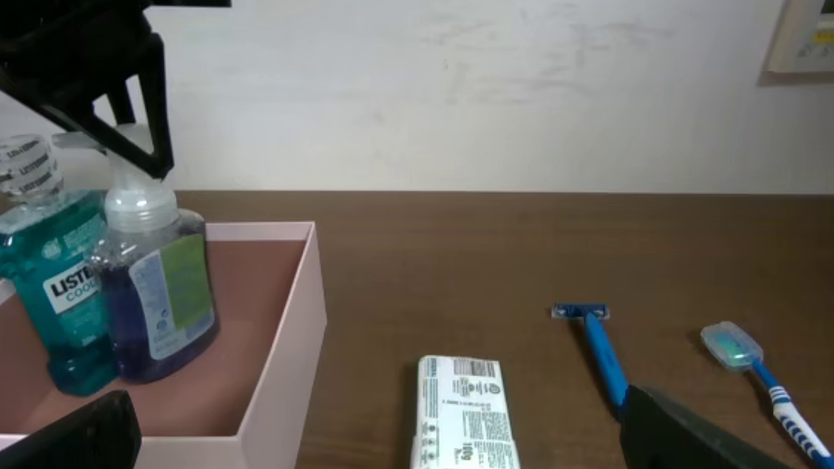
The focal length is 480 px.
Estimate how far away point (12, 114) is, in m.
0.650
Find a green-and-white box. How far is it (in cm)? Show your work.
Pixel: (465, 457)
Opposite edges: (418, 427), (510, 434)
Size in the image = √((510 − 418)² + (434 − 427)²) = 92 px
Actual size ≈ 5.0 cm
Depth = focal length × actual size / size in the image = 480 × 5.0 / 92 = 26.1 cm
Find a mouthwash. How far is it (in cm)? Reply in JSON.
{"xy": [40, 240], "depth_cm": 28.1}
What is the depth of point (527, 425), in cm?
29.8
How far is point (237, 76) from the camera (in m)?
0.586
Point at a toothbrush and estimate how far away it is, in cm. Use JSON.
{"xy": [734, 348], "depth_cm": 32.6}
